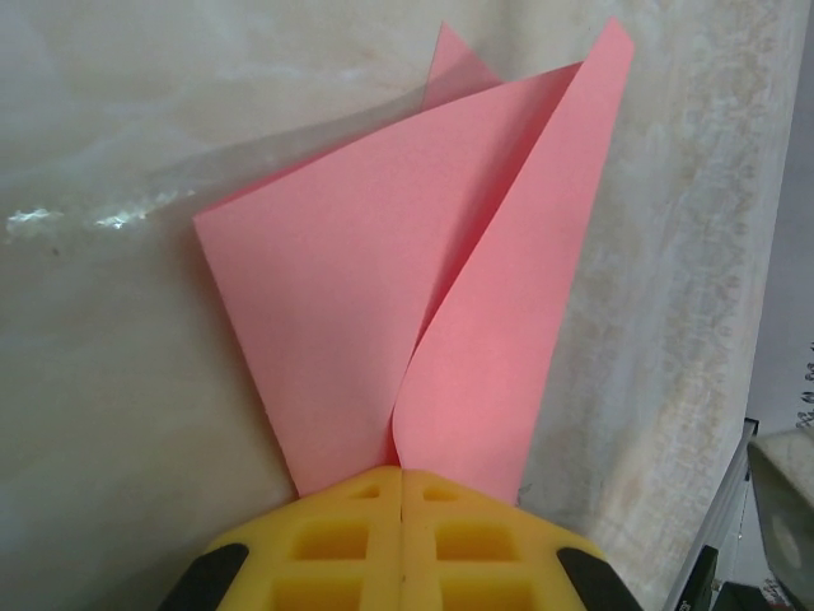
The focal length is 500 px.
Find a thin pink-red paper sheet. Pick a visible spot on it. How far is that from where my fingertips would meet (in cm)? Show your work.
Where the fingertips would meet: at (403, 492), depth: about 9.4 cm
Thin pink-red paper sheet: at (394, 273), depth: about 8.2 cm
Ahead = object depth - fingertip depth = 8.2 - 9.4 = -1.2 cm
Right of the fingertips: about -0.1 cm
Down from the fingertips: about -4.0 cm
Total distance = sqrt(ahead^2 + right^2 + down^2) = sqrt((-1.2)^2 + (-0.1)^2 + (-4.0)^2) = 4.2 cm
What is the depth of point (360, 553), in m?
0.072
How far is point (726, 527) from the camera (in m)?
0.526
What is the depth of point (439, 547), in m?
0.072
